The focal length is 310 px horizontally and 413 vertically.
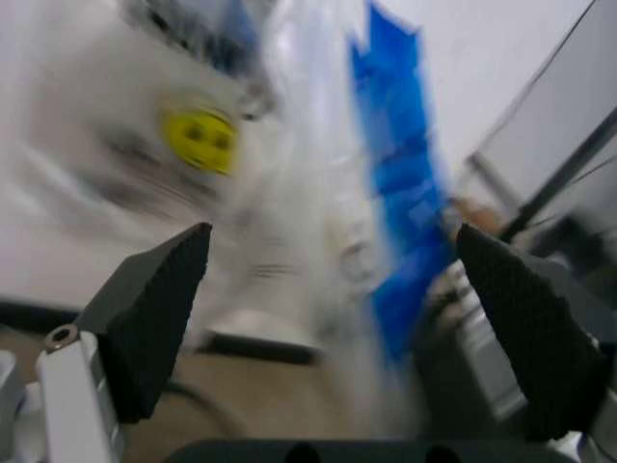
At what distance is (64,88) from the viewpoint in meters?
0.322

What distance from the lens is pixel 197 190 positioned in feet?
1.382

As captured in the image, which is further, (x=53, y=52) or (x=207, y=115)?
(x=207, y=115)

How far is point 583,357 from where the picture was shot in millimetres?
72

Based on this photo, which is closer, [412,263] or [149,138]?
[412,263]

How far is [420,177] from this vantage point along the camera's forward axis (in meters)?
0.251

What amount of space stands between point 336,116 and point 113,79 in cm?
29.4

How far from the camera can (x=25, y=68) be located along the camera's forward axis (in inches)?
11.91

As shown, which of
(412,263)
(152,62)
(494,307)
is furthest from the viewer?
(152,62)

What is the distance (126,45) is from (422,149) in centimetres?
29.6

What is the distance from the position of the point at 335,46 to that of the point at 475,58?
0.263 meters

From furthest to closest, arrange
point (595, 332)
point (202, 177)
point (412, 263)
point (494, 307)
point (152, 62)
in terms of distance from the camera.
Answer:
point (202, 177), point (152, 62), point (412, 263), point (494, 307), point (595, 332)

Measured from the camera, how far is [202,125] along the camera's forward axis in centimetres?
38.7

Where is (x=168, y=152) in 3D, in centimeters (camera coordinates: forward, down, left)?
(39.6, -7.6, 17.5)

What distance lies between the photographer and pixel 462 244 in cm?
12.1

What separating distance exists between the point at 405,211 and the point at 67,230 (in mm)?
435

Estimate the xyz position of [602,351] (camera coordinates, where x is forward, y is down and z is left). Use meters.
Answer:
(0.071, 0.020, -0.067)

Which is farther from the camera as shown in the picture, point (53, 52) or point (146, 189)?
point (146, 189)

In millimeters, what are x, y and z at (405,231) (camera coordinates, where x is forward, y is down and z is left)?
(259, -1, -82)

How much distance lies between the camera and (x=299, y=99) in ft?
1.430

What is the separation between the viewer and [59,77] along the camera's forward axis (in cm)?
31.5

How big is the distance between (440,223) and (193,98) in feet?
0.959
